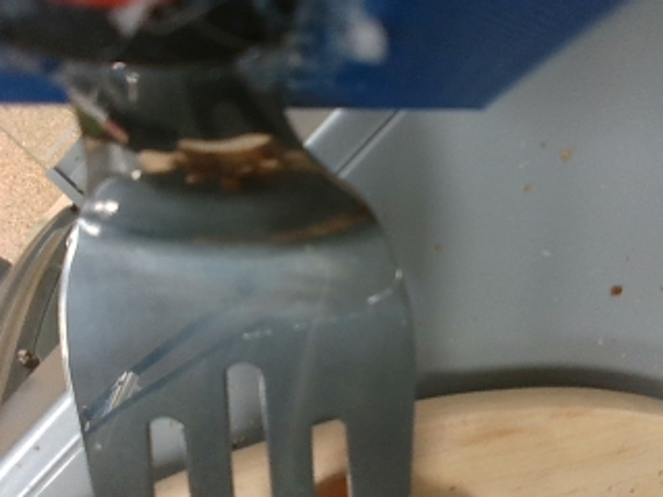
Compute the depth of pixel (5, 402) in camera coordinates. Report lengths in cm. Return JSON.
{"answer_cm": 16}
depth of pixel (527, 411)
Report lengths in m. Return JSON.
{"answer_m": 0.13}
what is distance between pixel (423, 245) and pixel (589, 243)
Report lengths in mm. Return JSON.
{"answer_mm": 35}
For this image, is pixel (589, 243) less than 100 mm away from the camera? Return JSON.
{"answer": false}
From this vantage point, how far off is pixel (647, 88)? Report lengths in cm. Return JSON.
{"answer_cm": 13}
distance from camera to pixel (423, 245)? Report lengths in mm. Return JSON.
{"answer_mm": 133}
